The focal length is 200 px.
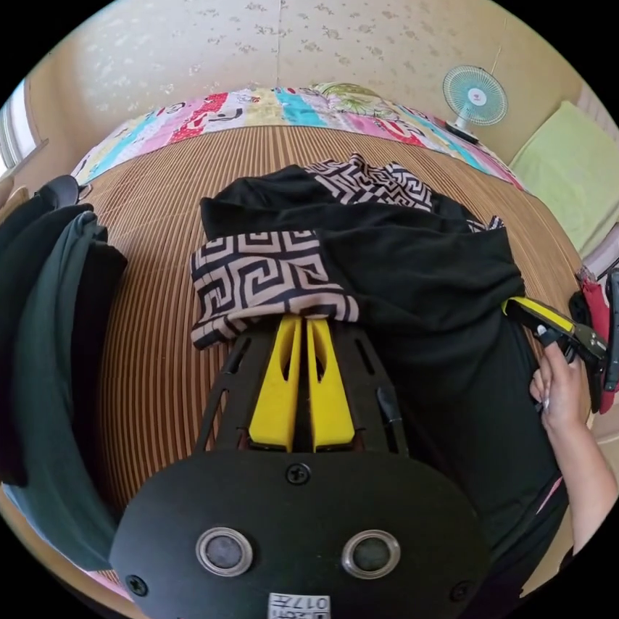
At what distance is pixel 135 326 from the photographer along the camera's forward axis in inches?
7.07

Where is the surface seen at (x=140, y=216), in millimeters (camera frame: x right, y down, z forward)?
(-300, -167, 263)

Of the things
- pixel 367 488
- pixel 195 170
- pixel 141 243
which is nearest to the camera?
pixel 367 488

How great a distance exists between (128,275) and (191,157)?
0.35 m

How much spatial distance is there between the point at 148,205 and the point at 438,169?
74.2cm

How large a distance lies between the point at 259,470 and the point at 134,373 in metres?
0.20

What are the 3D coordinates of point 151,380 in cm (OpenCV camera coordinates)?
(-15.7, 7.0, 15.8)

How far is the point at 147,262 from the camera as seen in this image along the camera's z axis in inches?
8.64

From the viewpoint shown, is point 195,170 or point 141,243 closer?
point 141,243

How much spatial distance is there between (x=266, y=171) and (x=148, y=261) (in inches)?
10.48

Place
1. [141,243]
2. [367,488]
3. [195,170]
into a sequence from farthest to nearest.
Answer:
[195,170] > [141,243] > [367,488]

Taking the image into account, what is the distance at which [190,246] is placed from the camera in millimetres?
235

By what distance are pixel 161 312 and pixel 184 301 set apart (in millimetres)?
31

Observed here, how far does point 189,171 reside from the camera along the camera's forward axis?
32.6 cm

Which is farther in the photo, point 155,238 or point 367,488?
point 155,238

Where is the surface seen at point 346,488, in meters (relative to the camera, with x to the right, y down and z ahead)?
(0.010, 0.047, 0.040)

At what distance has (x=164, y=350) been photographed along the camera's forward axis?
0.567 ft

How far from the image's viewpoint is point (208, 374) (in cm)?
16.9

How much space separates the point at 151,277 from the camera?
210 mm

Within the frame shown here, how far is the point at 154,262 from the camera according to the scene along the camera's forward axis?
0.722ft

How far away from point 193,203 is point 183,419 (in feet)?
1.02

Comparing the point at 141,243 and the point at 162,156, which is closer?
the point at 141,243

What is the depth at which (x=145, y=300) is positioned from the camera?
19.5 cm
